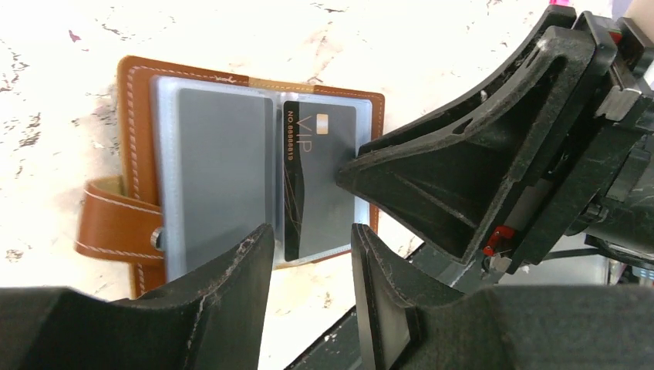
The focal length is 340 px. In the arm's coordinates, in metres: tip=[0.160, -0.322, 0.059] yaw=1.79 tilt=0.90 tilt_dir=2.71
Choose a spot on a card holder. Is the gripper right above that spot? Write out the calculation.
Card holder: at (119, 231)
Where the gripper would land: (277, 215)
Offset right in the picture: about -0.071 m
Offset up in the picture: about 0.009 m (measured parallel to the ground, though from here the point appears below the landing spot)
Picture right, in the arm's axes = (cos(yaw), sin(yaw)) = (cos(1.79), sin(1.79)) = (-0.217, 0.976)
Picture up, in the arm's axes = (-sin(yaw), cos(yaw)) = (-0.976, -0.217)
Move = offset right * picture right + offset up * picture up = -0.071 * (-0.217, 0.976) + 0.009 * (-0.976, -0.217) = (0.007, -0.071) m
Target = tip + move = (0.160, -0.322) + (0.007, -0.071) = (0.167, -0.393) m
Distance to move = sqrt(0.007^2 + (-0.071)^2) = 0.071 m
Lined up (within 0.02 m)? 0.071 >= 0.02, so no
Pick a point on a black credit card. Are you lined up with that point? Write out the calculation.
Black credit card: at (318, 123)
Where the gripper would land: (277, 215)
Offset right in the picture: about 0.028 m
Offset up in the picture: about 0.047 m
Picture right, in the arm's axes = (cos(yaw), sin(yaw)) = (cos(1.79), sin(1.79)) = (-0.217, 0.976)
Picture up, in the arm's axes = (-sin(yaw), cos(yaw)) = (-0.976, -0.217)
Move = offset right * picture right + offset up * picture up = 0.028 * (-0.217, 0.976) + 0.047 * (-0.976, -0.217) = (-0.052, 0.017) m
Target = tip + move = (0.160, -0.322) + (-0.052, 0.017) = (0.108, -0.305) m
Distance to move = sqrt((-0.052)^2 + 0.017^2) = 0.055 m
Lined up (within 0.02 m)? 0.055 >= 0.02, so no
